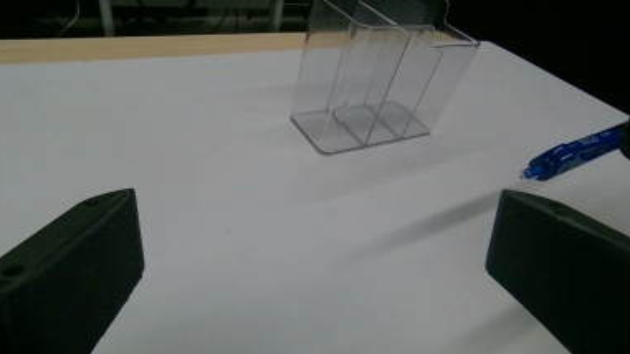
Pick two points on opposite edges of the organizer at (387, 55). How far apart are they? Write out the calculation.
Physical size ≈ 13.3 cm
Edge pixels: (298, 76), (460, 76)
Apparent size = 460 − 298 = 162 px
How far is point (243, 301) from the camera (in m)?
0.185
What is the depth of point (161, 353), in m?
0.160
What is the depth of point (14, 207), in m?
0.200
